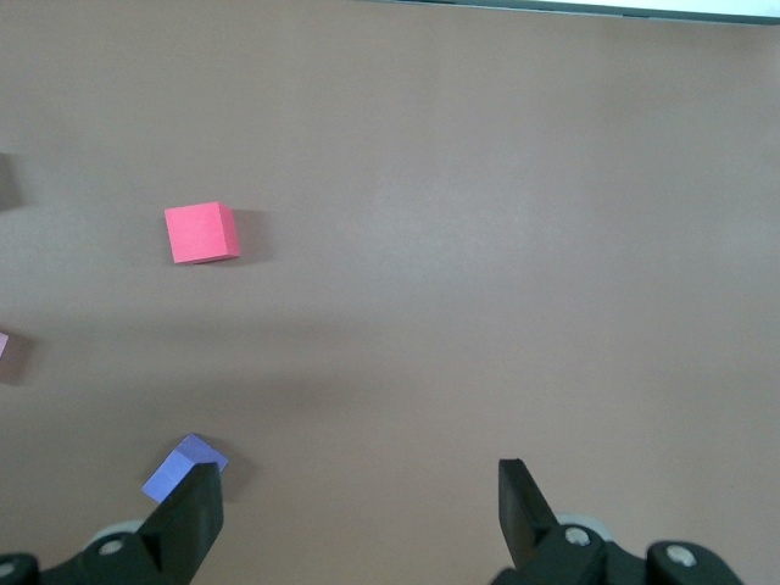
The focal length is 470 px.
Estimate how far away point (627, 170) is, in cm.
60.2
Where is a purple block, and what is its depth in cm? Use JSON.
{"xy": [193, 450], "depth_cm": 55.1}
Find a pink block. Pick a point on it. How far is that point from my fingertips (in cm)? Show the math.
Where the fingertips would meet: pixel (361, 466), depth: about 16.4 cm
Pink block: pixel (201, 230), depth: about 51.6 cm
Forward = object depth - fingertip depth = 51.6 - 16.4 = 35.2 cm
Right of the fingertips: about -19.9 cm
Down from the fingertips: about -12.9 cm
Distance = sqrt(forward^2 + right^2 + down^2) = sqrt(35.2^2 + (-19.9)^2 + (-12.9)^2) = 42.4 cm
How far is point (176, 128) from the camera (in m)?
0.566
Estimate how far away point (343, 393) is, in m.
0.595
